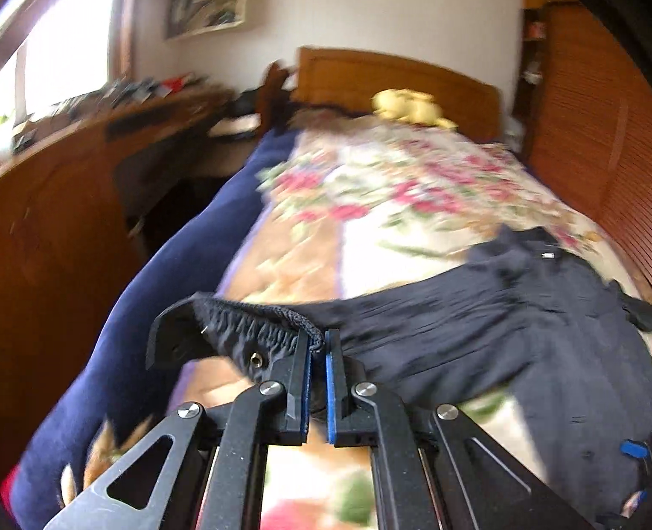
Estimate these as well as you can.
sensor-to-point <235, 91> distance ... 1455 mm
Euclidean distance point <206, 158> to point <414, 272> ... 977 mm
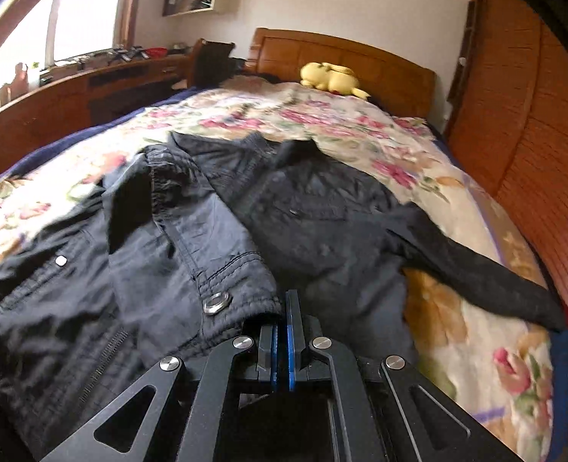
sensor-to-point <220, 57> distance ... 1157 mm
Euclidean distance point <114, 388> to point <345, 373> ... 180 mm
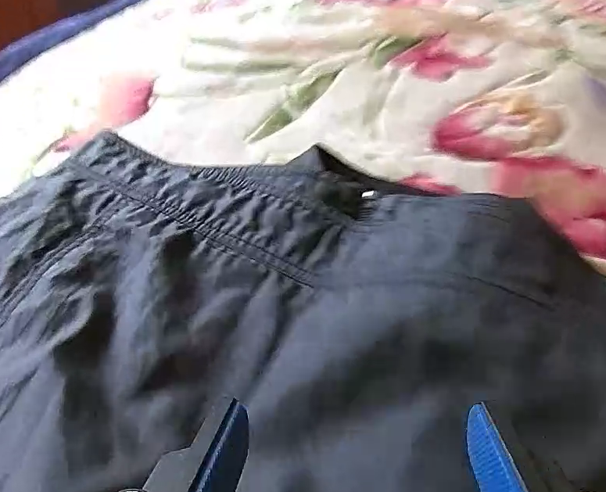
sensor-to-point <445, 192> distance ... 337 mm
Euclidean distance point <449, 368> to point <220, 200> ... 177 mm
